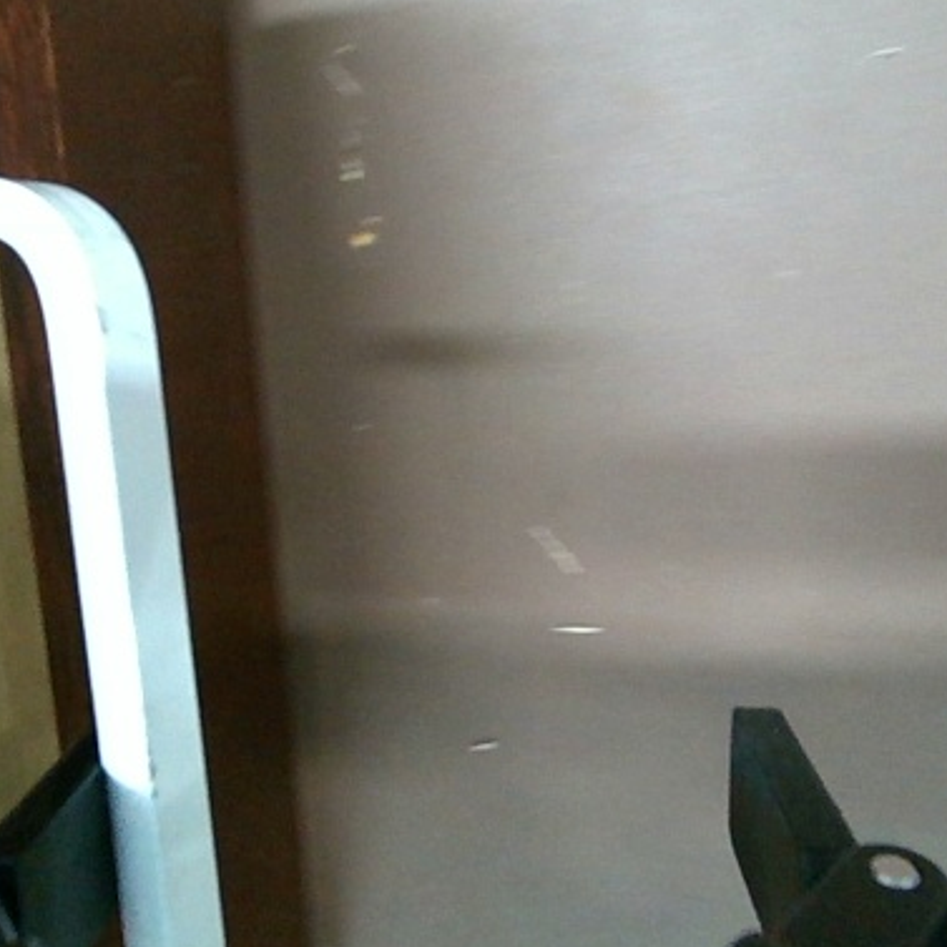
What's the distance between the gripper's fingertips and the white loop handle at pixel <111, 556>? Report lengths in cm.
7.0 cm.
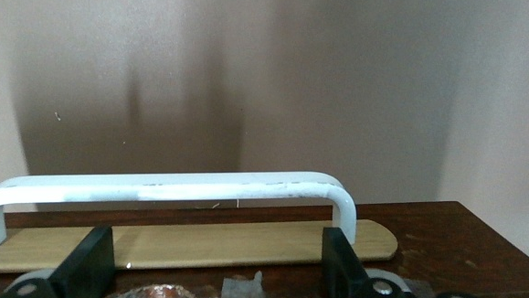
What's the distance between the gripper's fingertips and the handle at pixel <160, 192>? Report lengths in cm.
3.6 cm.
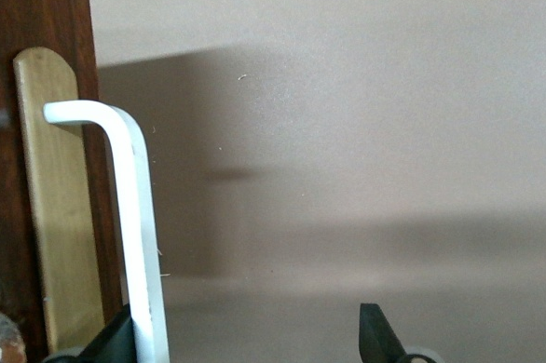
What's the distance between the gripper's fingertips and the pale strip at pixel <55, 210>? Report lengths in cm.
9.3 cm.
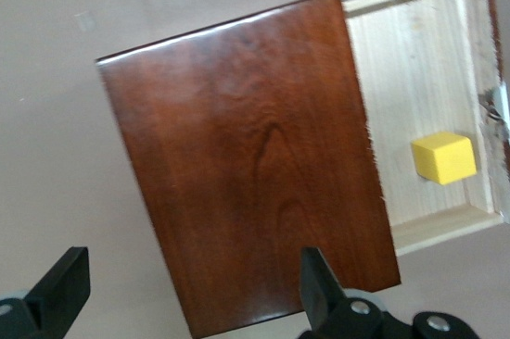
What's the distance between the gripper's fingertips and the yellow block at pixel <444, 158>? Report lengths in cm.
40.6 cm.
